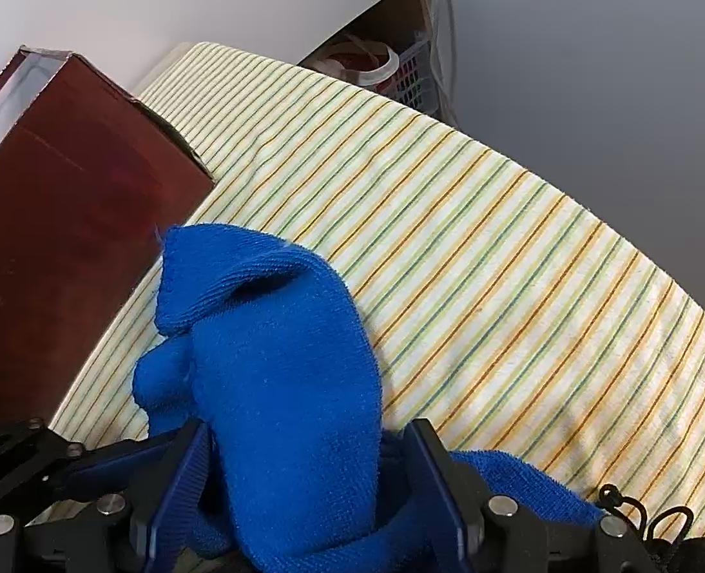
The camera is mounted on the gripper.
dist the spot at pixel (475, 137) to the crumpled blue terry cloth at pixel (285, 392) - 71cm
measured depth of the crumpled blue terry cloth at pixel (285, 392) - 10cm
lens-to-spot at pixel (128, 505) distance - 6cm
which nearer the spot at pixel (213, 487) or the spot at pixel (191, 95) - the spot at pixel (213, 487)
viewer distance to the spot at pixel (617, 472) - 10cm
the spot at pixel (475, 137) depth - 69cm
